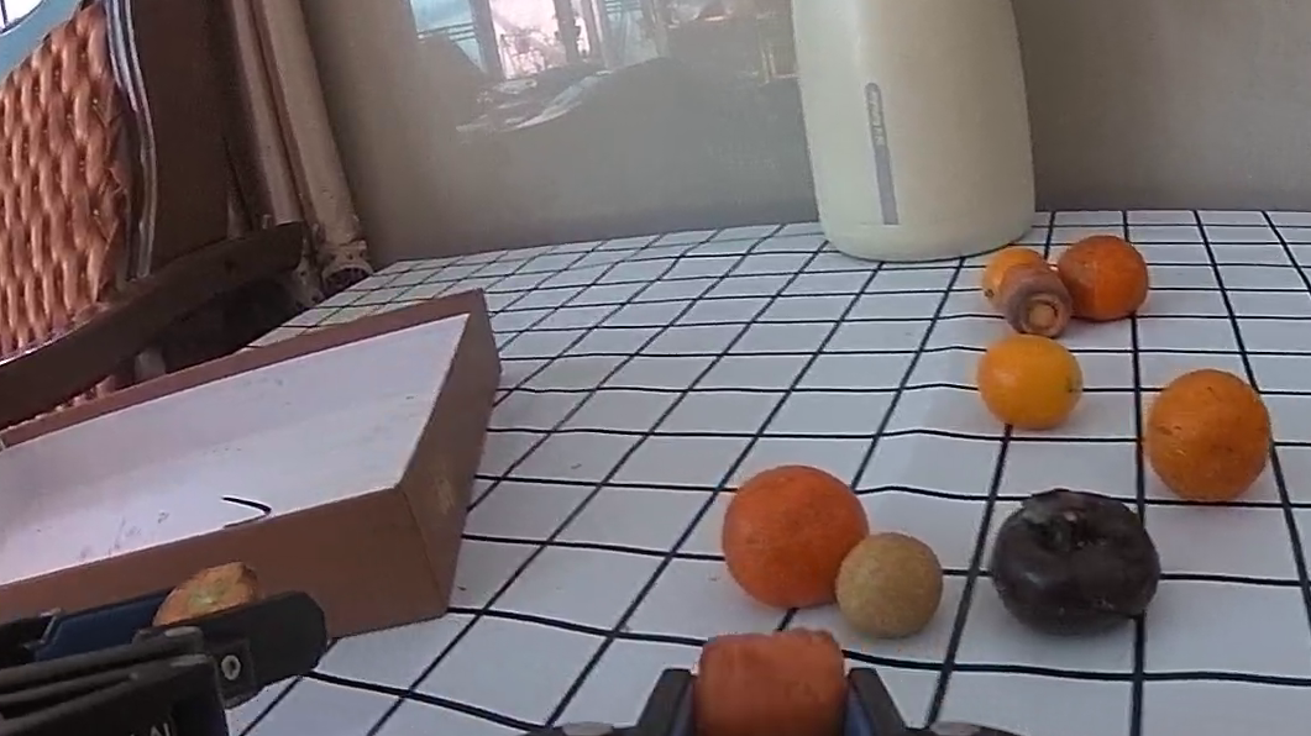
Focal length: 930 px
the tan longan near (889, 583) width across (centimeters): 3
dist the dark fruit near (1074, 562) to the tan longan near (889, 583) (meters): 0.05
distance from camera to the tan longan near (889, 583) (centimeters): 23
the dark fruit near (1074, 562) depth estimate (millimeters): 216
